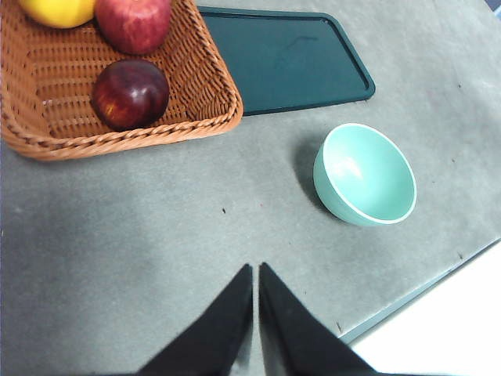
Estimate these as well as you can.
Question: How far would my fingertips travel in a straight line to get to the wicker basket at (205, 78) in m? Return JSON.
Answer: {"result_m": 0.278}

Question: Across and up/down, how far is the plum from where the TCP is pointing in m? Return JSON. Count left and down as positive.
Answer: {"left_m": 0.104, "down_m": -0.041}

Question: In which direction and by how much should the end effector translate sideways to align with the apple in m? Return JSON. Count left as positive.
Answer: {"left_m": 0.112}

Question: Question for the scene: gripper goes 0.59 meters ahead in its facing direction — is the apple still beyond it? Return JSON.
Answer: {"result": false}

